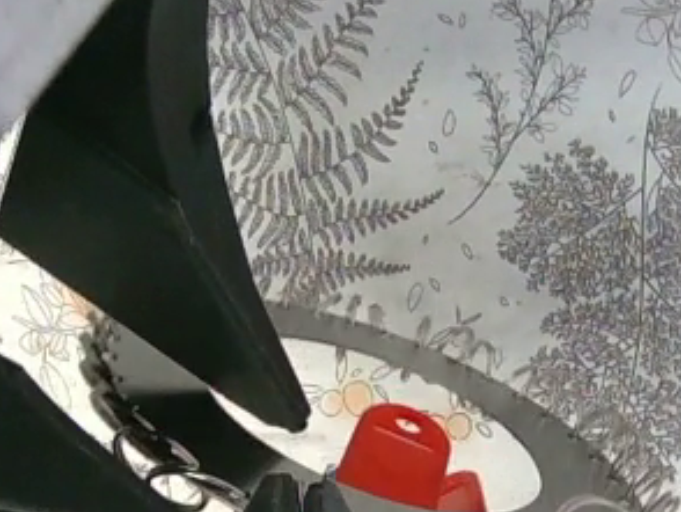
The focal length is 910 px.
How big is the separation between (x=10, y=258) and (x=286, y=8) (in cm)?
13.3

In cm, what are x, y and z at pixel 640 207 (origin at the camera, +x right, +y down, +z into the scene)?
(10.0, -1.5, 31.2)

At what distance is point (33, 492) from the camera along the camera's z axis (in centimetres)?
12.8

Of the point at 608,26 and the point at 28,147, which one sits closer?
the point at 28,147

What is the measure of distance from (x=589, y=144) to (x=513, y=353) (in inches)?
2.92

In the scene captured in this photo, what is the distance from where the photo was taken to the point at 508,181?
1.038 feet

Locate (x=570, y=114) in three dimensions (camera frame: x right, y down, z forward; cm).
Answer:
(7.7, -4.6, 31.5)

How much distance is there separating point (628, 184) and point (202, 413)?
0.182 metres

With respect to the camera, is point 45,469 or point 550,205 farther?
point 550,205

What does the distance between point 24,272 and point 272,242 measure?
0.305 ft

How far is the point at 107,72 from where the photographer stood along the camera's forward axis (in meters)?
0.130

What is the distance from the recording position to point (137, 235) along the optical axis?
0.157 m

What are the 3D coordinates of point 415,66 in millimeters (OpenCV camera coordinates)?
(25, -63, 319)

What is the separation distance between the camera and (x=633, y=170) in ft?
1.026

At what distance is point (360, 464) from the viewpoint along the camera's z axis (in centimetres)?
18.5

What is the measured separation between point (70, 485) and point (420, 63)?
0.722 feet

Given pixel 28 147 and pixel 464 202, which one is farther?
pixel 464 202

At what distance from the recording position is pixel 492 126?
12.47 inches

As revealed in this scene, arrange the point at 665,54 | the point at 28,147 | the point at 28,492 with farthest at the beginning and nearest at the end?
the point at 665,54 → the point at 28,147 → the point at 28,492

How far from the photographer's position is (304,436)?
0.322 metres

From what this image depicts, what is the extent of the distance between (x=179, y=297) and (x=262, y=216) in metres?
0.157

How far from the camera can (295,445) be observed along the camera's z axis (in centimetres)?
32.2

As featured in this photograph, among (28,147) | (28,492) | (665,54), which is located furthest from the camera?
(665,54)
